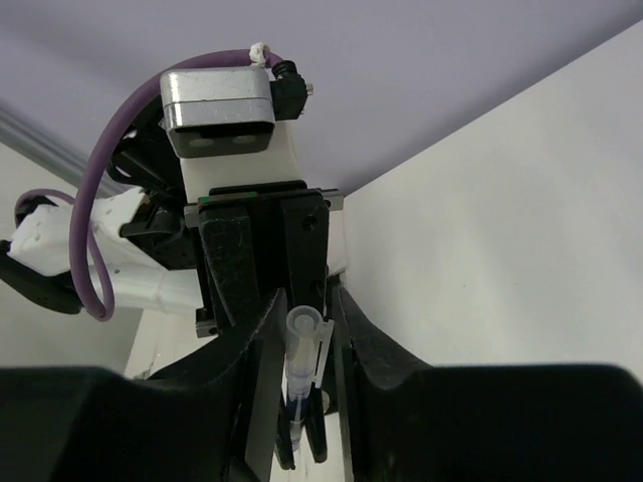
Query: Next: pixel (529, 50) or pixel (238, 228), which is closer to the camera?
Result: pixel (238, 228)
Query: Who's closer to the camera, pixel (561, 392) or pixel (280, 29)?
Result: pixel (561, 392)
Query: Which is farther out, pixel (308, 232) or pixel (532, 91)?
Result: pixel (532, 91)
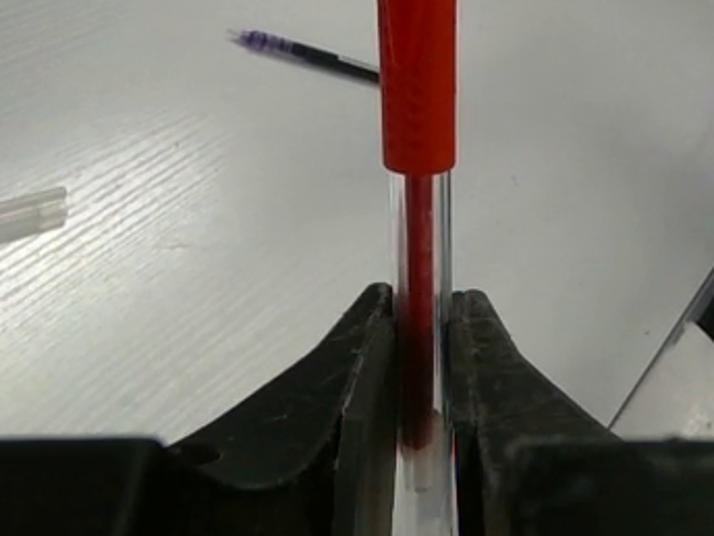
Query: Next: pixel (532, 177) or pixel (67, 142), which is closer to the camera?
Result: pixel (67, 142)
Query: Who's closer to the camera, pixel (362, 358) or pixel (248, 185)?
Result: pixel (362, 358)
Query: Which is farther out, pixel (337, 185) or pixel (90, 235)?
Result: pixel (337, 185)
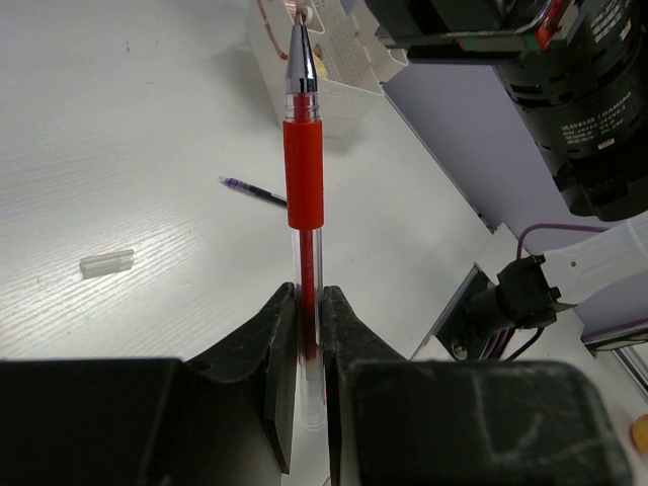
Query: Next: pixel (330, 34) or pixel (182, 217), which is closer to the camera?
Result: pixel (182, 217)
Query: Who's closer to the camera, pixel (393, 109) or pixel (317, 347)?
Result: pixel (317, 347)
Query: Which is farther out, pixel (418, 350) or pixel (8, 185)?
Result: pixel (418, 350)
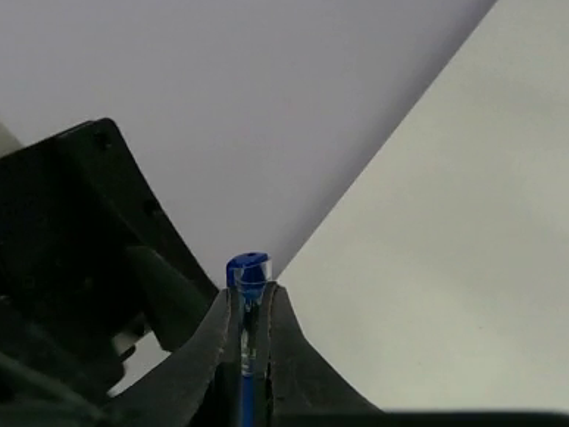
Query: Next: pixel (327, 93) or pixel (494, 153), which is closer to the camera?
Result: pixel (494, 153)
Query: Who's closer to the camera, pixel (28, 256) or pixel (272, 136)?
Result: pixel (28, 256)
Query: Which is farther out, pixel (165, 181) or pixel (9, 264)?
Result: pixel (165, 181)
